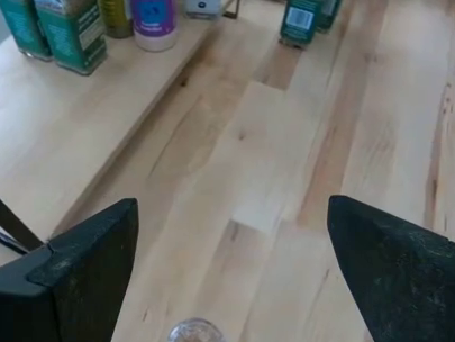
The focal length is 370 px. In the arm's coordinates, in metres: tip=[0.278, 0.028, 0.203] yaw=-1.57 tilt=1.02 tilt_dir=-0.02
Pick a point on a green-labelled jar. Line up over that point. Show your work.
Green-labelled jar: pixel (25, 28)
Spot straight below the gripper: (207, 328)
Offset right in the image ≈ -0.177 m
Offset up in the image ≈ 0.262 m
Image right, in the arm's axes = (cos(yaw), sin(yaw)) = (cos(-1.57), sin(-1.57)) = (0.001, -1.000)
Image up, in the arm's axes = (-sin(yaw), cos(yaw)) = (1.000, 0.001)
Move = offset right × image right + offset up × image up = -0.177 × (0.001, -1.000) + 0.262 × (1.000, 0.001) = (0.262, 0.177) m
Target = tip + move = (0.278, 0.028) + (0.262, 0.177) = (0.540, 0.205) m
Length of the move = √(0.262² + 0.177²) = 0.316 m
Already lined up (within 0.02 m)? 0.316 ≥ 0.02, so no
